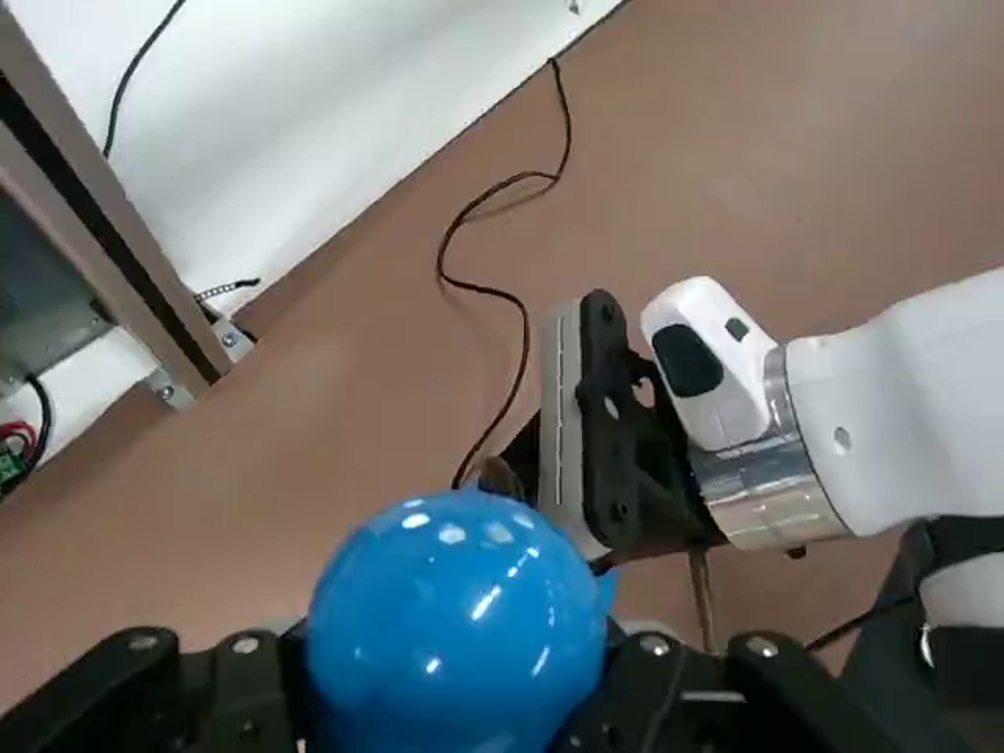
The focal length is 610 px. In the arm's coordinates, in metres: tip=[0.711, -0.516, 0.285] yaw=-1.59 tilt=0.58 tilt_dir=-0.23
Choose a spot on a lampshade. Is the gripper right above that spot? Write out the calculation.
Lampshade: at (457, 614)
Going straight down, the gripper lands at: (472, 582)
Error right in the picture: about -0.007 m
Error up in the picture: about -0.012 m
Picture right, in the arm's axes = (cos(yaw), sin(yaw)) = (cos(-1.59), sin(-1.59)) = (-0.019, -1.000)
Picture up, in the arm's axes = (-sin(yaw), cos(yaw)) = (1.000, -0.019)
Move = error right * picture right + error up * picture up = -0.007 * (-0.019, -1.000) + (-0.012) * (1.000, -0.019) = (-0.012, 0.007) m
Goal = tip + move = (0.711, -0.516) + (-0.012, 0.007) = (0.699, -0.509) m
Distance to move = sqrt((-0.012)^2 + 0.007^2) = 0.014 m
Lined up (within 0.02 m)? 0.014 < 0.02, so yes
